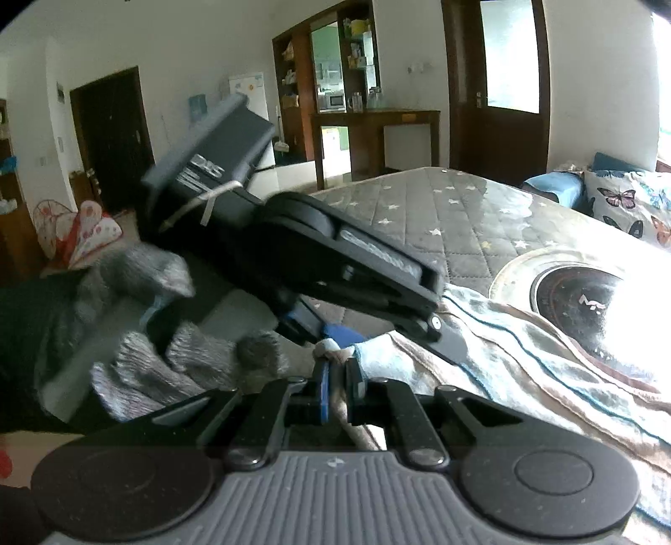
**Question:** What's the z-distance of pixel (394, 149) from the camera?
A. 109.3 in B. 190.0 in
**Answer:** A. 109.3 in

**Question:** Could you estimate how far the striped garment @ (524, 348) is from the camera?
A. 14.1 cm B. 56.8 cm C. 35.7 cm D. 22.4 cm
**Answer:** D. 22.4 cm

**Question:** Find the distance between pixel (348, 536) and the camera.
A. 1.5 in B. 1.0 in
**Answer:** A. 1.5 in

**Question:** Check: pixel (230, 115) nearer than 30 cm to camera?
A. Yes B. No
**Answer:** A. Yes

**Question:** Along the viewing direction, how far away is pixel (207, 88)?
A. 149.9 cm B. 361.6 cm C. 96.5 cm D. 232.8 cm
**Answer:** B. 361.6 cm

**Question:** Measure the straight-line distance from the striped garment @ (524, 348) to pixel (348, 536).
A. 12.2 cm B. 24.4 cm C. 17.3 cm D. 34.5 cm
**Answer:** B. 24.4 cm

